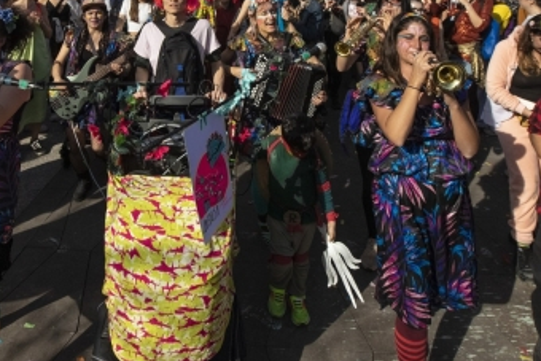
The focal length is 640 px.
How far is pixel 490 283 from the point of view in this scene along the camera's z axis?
453 cm

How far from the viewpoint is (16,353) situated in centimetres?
349

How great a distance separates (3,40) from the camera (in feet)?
9.75

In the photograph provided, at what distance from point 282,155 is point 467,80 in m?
1.12

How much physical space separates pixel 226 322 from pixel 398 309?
0.80m

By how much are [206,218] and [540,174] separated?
9.79ft

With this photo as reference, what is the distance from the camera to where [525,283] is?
4.54 meters

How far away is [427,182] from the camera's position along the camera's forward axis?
2969 mm

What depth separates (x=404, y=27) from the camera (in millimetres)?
3082

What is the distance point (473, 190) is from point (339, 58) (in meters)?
2.19

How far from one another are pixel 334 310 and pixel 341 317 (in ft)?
0.26

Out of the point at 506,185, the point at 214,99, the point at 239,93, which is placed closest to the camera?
the point at 239,93

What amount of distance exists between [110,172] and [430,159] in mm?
1441

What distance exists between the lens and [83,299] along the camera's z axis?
4.06 metres

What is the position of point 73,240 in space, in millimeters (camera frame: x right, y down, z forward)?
(-1518, 467, 4861)

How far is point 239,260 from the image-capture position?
15.4 ft

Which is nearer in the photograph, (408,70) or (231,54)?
(408,70)

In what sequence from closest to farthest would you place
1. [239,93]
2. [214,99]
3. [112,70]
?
[239,93]
[214,99]
[112,70]

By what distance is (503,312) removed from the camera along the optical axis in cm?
419

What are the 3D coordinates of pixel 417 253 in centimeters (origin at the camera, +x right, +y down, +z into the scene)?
(66, 33, 296)

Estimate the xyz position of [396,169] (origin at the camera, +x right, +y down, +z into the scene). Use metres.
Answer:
(0.58, -0.05, 3.01)

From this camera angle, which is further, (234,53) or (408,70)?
(234,53)

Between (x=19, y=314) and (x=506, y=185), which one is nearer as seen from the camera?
(x=19, y=314)
